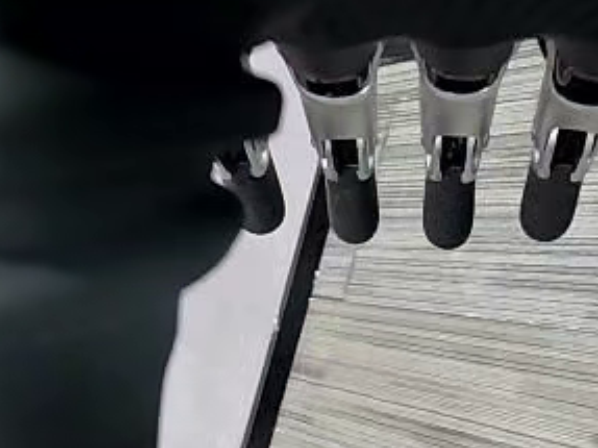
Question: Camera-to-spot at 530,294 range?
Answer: 72.9cm

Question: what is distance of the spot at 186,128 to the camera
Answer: 6.0cm

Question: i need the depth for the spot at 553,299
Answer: 70.6cm

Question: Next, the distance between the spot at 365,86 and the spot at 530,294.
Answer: 64.5cm

